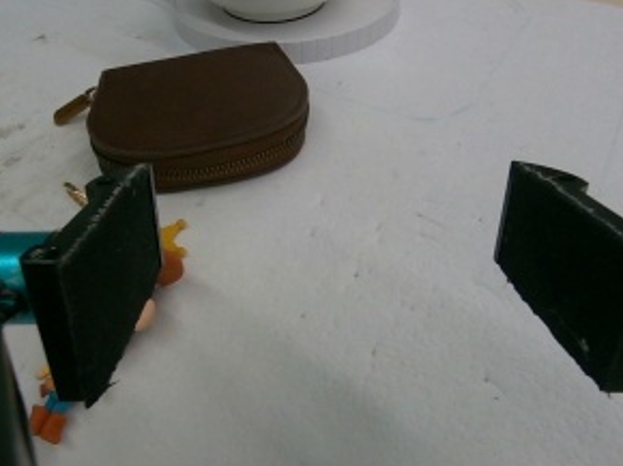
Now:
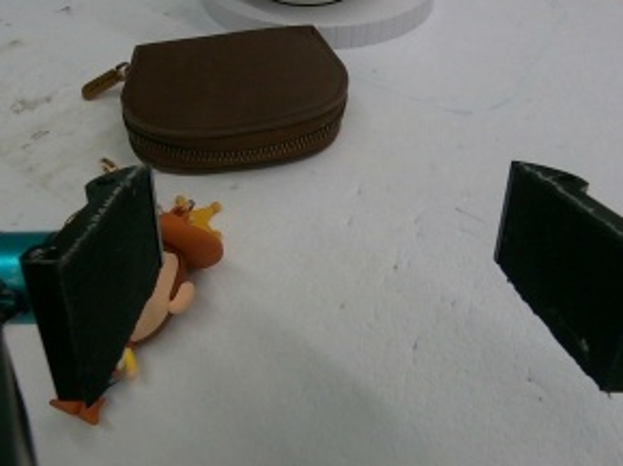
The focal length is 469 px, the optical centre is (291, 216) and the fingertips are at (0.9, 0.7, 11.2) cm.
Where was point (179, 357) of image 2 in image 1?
[141, 373]
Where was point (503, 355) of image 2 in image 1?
[461, 357]
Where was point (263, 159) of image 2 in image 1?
[227, 175]
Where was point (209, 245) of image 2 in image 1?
[174, 262]
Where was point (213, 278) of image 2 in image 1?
[177, 294]
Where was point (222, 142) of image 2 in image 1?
[184, 161]
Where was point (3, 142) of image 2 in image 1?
out of view
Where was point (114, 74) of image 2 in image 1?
[84, 98]
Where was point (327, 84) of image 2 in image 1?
[288, 98]
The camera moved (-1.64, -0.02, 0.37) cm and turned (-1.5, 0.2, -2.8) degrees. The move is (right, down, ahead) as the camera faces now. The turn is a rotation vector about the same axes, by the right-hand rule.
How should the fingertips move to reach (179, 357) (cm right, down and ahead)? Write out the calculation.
In image 1: (141, 373)
Lens distortion: small
Without the rotation = (141, 373) rotated by (1.5, -0.2, 2.8) degrees = (133, 352)
Shift in x = 133 - 179 = -46 px
Pixels from centre = 133 - 291 = -158 px
Depth = (focal length * move right - pixels from centre * move ahead) / shift = (469 * (-1.64) - (-158) * 0.37) / (-46) = (-769.16 - (-58.46)) / (-46) = -710.7 / (-46) = 15.5 cm
Right of the camera = (x - centre x) * depth / focal length = (179 - 291) * 15.5 / 469 = -3.7 cm
Down from the camera = (y - centre y) * depth / focal length = (357 - 216) * 15.5 / 469 = 4.7 cm
From the fingertips = (right, down, depth) - fingertips = (-3.7, 4.7, 15.5) - (0.9, 0.7, 11.2) = (-4.6, 4.0, 4.3) cm
If I closed now, would that point be between the fingertips? no
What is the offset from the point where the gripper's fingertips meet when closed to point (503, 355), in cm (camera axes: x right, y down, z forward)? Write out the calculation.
In image 1: (461, 357)
Lens distortion: small
Without the rotation = (461, 357) rotated by (1.5, -0.2, 2.8) degrees = (451, 352)
Shift in x = 451 - 503 = -52 px
Pixels from centre = 451 - 291 = 160 px
Depth = (focal length * move right - pixels from centre * move ahead) / shift = (469 * (-1.64) - 160 * 0.37) / (-52) = (-769.16 - 59.2) / (-52) = -828.36 / (-52) = 15.9 cm
Right of the camera = (x - centre x) * depth / focal length = (503 - 291) * 15.9 / 469 = 7.2 cm
Down from the camera = (y - centre y) * depth / focal length = (355 - 216) * 15.9 / 469 = 4.7 cm
From the fingertips = (right, down, depth) - fingertips = (7.2, 4.7, 15.9) - (0.9, 0.7, 11.2) = (6.3, 4.0, 4.7) cm
If I closed now, would that point be between the fingertips? no
